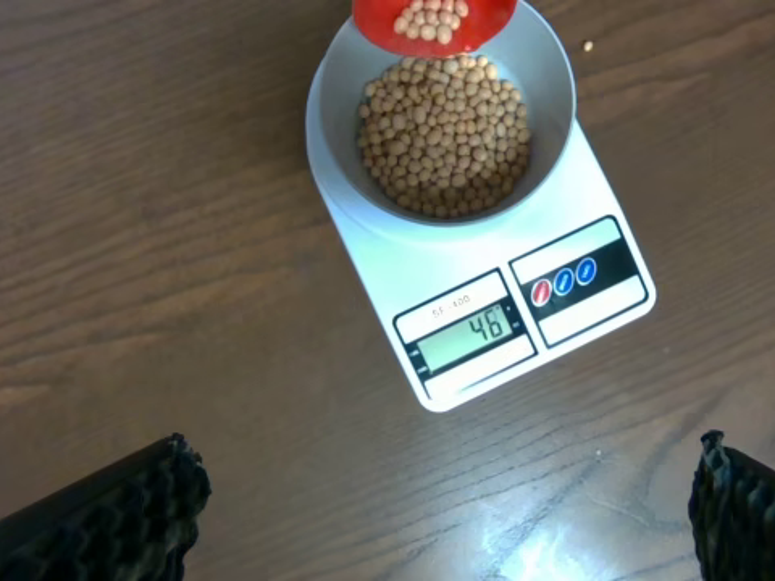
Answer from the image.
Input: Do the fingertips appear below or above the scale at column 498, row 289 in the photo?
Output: Below
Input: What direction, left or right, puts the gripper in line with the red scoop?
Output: Left
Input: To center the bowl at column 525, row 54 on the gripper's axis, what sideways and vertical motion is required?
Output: Right 3.7cm; up 6.3cm
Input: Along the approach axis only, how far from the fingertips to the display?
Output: 18.8cm
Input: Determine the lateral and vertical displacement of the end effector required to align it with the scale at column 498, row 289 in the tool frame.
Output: Right 2.6cm; down 5.9cm
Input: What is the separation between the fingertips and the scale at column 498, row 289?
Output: 20.8cm
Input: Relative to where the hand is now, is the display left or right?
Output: Right
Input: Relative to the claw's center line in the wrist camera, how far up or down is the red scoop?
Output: Up 6.8cm
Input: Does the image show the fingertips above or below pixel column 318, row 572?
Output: Above
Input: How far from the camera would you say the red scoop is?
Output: 21.6cm
